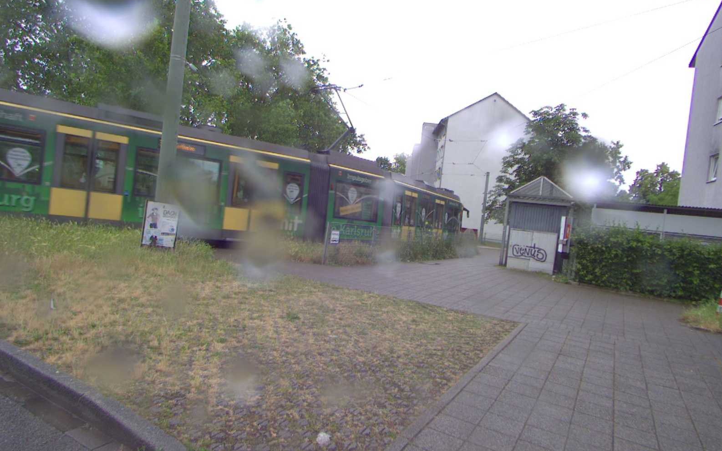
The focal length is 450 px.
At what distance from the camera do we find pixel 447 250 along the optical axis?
19595 mm

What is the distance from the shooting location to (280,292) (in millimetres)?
7434

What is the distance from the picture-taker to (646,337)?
704 cm

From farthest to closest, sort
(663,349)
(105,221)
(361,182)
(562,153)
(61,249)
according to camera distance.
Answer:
(562,153) > (361,182) > (105,221) > (61,249) > (663,349)

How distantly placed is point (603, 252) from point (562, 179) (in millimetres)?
26843

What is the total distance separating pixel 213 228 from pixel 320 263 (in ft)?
11.3

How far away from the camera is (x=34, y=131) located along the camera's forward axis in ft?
34.6

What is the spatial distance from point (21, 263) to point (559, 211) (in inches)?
586

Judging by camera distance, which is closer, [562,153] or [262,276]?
[262,276]

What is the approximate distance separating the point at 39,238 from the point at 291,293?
14.4 feet

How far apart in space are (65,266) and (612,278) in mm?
12496

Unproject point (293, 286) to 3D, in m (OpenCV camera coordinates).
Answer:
(-1.21, 1.06, 8.08)

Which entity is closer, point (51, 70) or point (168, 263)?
point (168, 263)

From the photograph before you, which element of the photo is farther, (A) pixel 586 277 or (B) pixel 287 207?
(B) pixel 287 207

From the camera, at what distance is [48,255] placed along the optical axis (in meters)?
7.28

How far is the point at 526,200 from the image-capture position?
18.6m

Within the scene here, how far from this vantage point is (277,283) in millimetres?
8232

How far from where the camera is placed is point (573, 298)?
10269mm

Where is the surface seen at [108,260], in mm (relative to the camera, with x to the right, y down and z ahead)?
(-4436, 583, 7867)

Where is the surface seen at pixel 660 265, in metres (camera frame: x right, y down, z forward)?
(7.68, 0.98, 11.56)

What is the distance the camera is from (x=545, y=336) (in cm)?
642

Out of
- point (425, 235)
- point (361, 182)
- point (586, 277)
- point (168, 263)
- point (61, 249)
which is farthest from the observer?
point (425, 235)

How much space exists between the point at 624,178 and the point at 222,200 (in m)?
67.8
